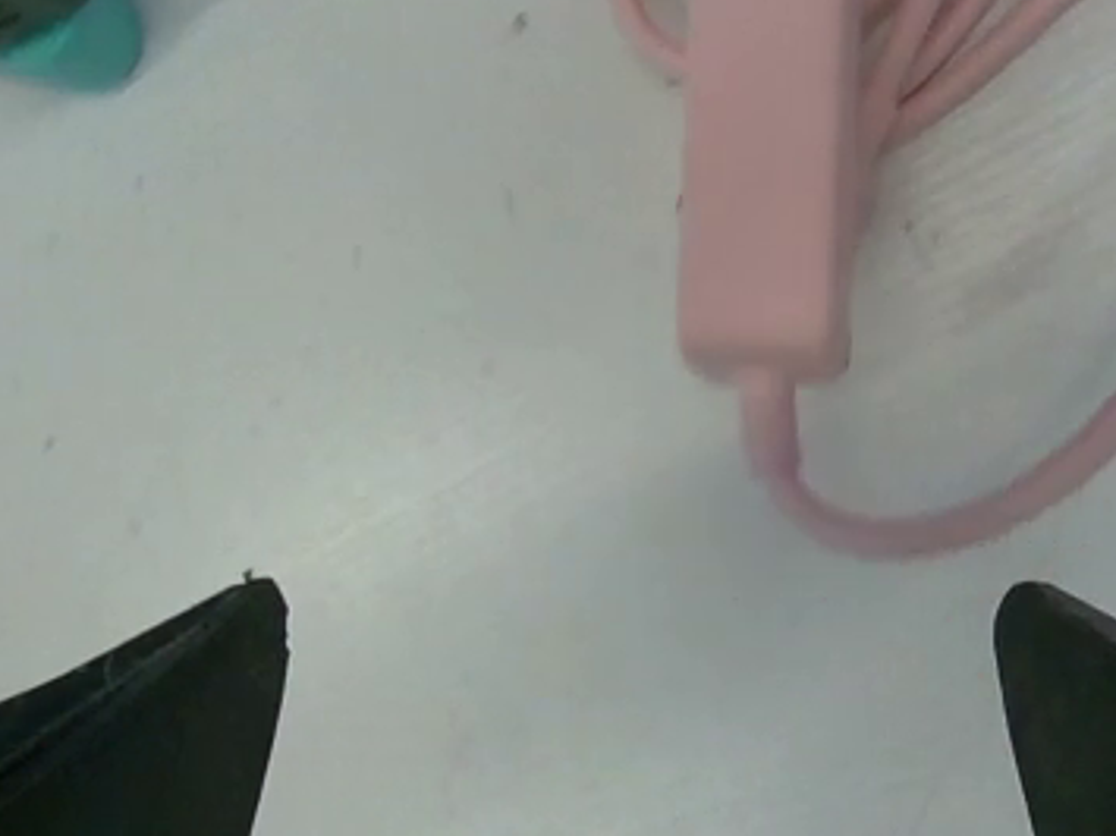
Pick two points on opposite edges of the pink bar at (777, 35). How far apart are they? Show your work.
Physical span: about 2.8 cm
Edge pixels: (690, 33), (860, 38)
Span in the image = sqrt((860 - 690)^2 + (38 - 33)^2) = 170 px
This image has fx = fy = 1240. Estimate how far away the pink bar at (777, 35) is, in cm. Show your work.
Depth = focal length * physical span / span in the image = 1240 * 2.8 / 170 = 20.4 cm
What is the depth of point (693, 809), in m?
0.308
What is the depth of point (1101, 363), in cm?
26.9
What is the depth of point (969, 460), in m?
0.279
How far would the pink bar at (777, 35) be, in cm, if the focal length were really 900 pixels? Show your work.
Depth = focal length * physical span / span in the image = 900 * 2.8 / 170 = 14.8 cm
